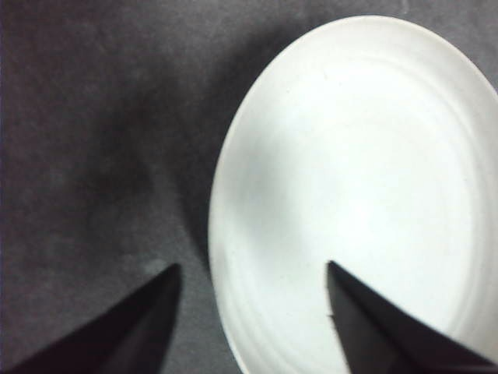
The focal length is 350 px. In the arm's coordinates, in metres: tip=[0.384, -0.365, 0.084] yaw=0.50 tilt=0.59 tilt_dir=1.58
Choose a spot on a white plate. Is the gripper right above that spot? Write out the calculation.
White plate: pixel (358, 179)
Going straight down, the gripper lands at: (234, 266)
Error right in the picture ≈ 0.075 m
Error up in the picture ≈ 0.045 m
Picture right, in the arm's axes = (cos(yaw), sin(yaw)) = (cos(0.50), sin(0.50)) = (0.878, 0.479)
Picture up, in the arm's axes = (-sin(yaw), cos(yaw)) = (-0.479, 0.878)
Move = error right × picture right + error up × picture up = 0.075 × (0.878, 0.479) + 0.045 × (-0.479, 0.878) = (0.044, 0.075) m
New position = tip + move = (0.384, -0.365) + (0.044, 0.075) = (0.428, -0.290) m
Length of the move = √(0.044² + 0.075²) = 0.087 m
Lined up (within 0.02 m)? 0.087 ≥ 0.02, so no
